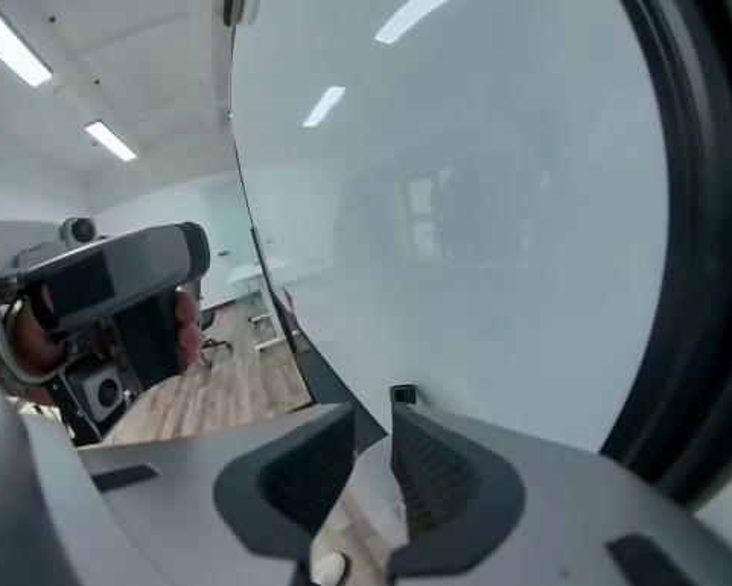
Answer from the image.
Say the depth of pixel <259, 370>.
Approx. 216cm
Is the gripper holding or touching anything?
Its jaws are apart with nothing clearly held between them, though a small dark object appears right at the tip of the right jaw and may be touching it.
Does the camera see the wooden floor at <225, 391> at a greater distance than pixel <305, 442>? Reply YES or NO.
YES
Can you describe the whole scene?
A gripper is close to a large, glossy board in a bright room with ceiling lights and a wood-look floor. On the left, a hand holds another device with cameras on it, and a table and chair can be seen further back.
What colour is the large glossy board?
White or pale grey
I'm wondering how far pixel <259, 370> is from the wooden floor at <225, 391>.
Approx. 39cm
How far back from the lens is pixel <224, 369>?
Approx. 231cm
